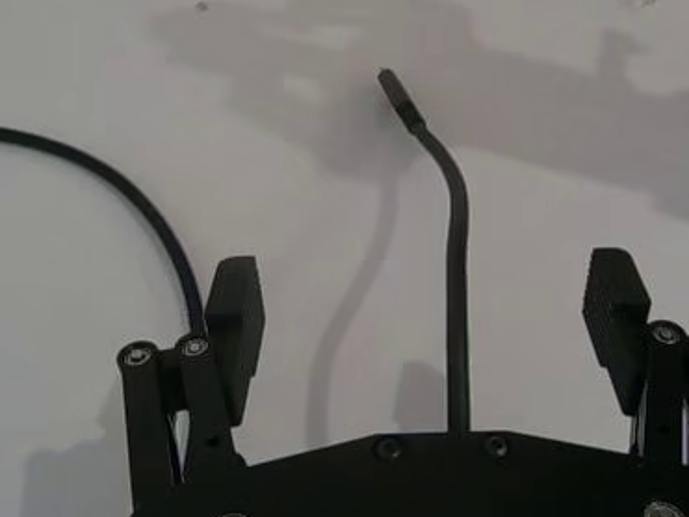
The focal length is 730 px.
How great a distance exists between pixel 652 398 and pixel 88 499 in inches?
6.47

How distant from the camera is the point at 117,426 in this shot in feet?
0.768

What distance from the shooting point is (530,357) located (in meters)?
0.244

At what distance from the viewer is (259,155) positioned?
291 millimetres

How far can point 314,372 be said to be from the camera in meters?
0.242

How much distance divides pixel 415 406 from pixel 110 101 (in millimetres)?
178

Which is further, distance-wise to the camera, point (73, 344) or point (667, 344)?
point (73, 344)

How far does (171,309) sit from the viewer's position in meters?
0.257

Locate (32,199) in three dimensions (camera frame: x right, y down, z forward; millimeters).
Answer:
(-116, -22, 281)

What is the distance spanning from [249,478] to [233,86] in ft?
0.745

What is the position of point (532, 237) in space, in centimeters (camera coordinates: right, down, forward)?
(7.0, -0.8, 26.9)

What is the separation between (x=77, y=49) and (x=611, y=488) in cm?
29.4

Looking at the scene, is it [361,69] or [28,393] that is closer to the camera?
[28,393]

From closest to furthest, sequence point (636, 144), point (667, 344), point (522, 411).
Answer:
point (667, 344) → point (522, 411) → point (636, 144)

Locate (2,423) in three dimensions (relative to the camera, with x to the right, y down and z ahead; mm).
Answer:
(-106, 51, 237)

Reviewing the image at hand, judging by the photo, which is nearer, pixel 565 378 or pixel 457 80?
pixel 565 378

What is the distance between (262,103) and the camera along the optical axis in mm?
306

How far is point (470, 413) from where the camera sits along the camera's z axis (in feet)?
0.769

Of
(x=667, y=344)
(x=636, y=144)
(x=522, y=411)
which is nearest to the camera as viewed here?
(x=667, y=344)

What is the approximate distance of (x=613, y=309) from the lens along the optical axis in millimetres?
156

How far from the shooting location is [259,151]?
0.292 m

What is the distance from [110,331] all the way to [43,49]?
0.144 meters

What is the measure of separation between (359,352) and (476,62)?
0.487ft
